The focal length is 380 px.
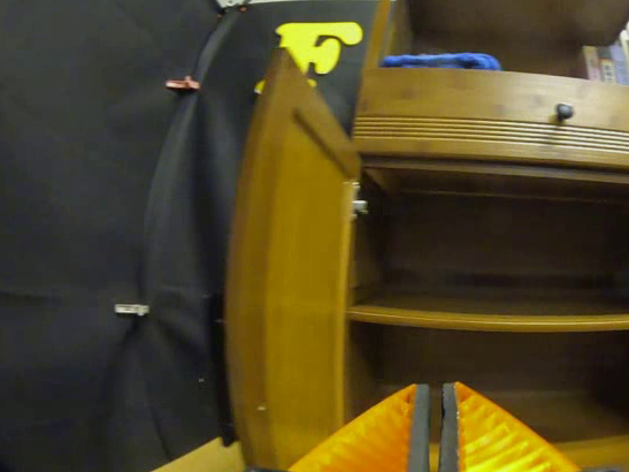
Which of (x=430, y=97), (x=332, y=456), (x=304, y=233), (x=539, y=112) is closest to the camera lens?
(x=332, y=456)

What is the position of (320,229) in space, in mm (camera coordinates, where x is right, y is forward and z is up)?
(6, 380, 7)

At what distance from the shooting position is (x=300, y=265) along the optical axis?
0.330 metres

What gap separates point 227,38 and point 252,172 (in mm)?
1213

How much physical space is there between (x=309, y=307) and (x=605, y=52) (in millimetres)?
926

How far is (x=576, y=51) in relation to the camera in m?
0.712

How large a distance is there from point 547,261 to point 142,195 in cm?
109.2

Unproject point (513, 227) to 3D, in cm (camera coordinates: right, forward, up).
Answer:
(44.5, 74.1, 1.8)

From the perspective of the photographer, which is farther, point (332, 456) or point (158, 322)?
point (158, 322)

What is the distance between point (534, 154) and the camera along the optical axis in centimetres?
40.8

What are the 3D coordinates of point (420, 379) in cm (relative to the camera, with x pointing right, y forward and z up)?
(23.8, 82.9, -41.0)

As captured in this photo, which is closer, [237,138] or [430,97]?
[430,97]

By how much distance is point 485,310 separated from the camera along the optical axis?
0.493 m

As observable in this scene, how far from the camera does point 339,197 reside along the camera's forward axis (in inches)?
17.18

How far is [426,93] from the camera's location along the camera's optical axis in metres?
0.473

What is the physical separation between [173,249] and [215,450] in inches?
24.91

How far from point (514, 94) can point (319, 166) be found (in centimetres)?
31.7

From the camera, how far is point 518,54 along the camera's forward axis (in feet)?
2.575

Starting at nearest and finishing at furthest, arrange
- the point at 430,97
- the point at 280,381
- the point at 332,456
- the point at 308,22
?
1. the point at 332,456
2. the point at 280,381
3. the point at 430,97
4. the point at 308,22

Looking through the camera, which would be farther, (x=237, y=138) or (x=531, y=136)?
(x=237, y=138)

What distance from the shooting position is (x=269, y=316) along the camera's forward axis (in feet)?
0.867

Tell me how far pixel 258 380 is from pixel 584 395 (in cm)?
87.3

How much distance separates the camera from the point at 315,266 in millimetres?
370
